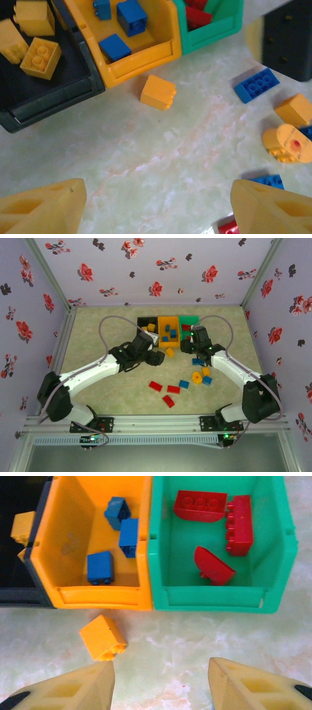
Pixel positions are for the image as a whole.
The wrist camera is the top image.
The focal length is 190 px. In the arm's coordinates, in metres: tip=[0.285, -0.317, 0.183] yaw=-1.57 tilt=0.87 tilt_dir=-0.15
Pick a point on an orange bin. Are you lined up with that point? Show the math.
Orange bin: pixel (141, 57)
Spot straight below the gripper: (136, 181)
Offset right in the image: about -0.005 m (measured in the arm's xy plane; from this camera angle, the point appears right of the landing spot)
Offset up in the image: about 0.155 m
Image right, in the arm's axes = (cos(yaw), sin(yaw)) = (cos(-1.57), sin(-1.57)) = (0.001, -1.000)
Image up, in the arm's axes = (-sin(yaw), cos(yaw)) = (1.000, 0.001)
Move = offset right * image right + offset up * image up = -0.005 * (0.001, -1.000) + 0.155 * (1.000, 0.001) = (0.155, 0.005) m
Target = tip + move = (0.285, -0.317) + (0.155, 0.005) = (0.440, -0.312) m
Distance to move = sqrt(0.155^2 + 0.005^2) = 0.155 m
Lined up (within 0.02 m)? 0.155 >= 0.02, so no
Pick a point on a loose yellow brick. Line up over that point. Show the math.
Loose yellow brick: pixel (158, 91)
Spot straight below the gripper: (136, 181)
Offset right in the image: about 0.022 m
Offset up in the image: about 0.114 m
Image right, in the arm's axes = (cos(yaw), sin(yaw)) = (cos(-1.57), sin(-1.57)) = (0.001, -1.000)
Image up, in the arm's axes = (-sin(yaw), cos(yaw)) = (1.000, 0.001)
Move = offset right * image right + offset up * image up = 0.022 * (0.001, -1.000) + 0.114 * (1.000, 0.001) = (0.114, -0.022) m
Target = tip + move = (0.285, -0.317) + (0.114, -0.022) = (0.399, -0.339) m
Distance to move = sqrt(0.114^2 + (-0.022)^2) = 0.116 m
Already lined up (within 0.02 m)? 0.116 >= 0.02, so no
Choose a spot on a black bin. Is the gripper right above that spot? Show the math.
Black bin: pixel (53, 105)
Spot straight below the gripper: (136, 181)
Offset right in the image: about -0.105 m
Offset up in the image: about 0.084 m
Image right, in the arm's axes = (cos(yaw), sin(yaw)) = (cos(-1.57), sin(-1.57)) = (0.001, -1.000)
Image up, in the arm's axes = (-sin(yaw), cos(yaw)) = (1.000, 0.001)
Move = offset right * image right + offset up * image up = -0.105 * (0.001, -1.000) + 0.084 * (1.000, 0.001) = (0.084, 0.105) m
Target = tip + move = (0.285, -0.317) + (0.084, 0.105) = (0.369, -0.212) m
Distance to move = sqrt(0.084^2 + 0.105^2) = 0.134 m
Lined up (within 0.02 m)? 0.134 >= 0.02, so no
